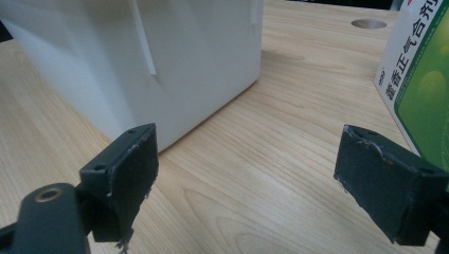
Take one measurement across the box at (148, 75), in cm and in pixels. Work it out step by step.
Actual span ≈ 22.0 cm
Edge pixels: (41, 75), (258, 75)
Apparent span = 258 - 41 = 217 px
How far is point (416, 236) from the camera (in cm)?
6.6
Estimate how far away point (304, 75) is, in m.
0.256
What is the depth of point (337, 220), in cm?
13.0
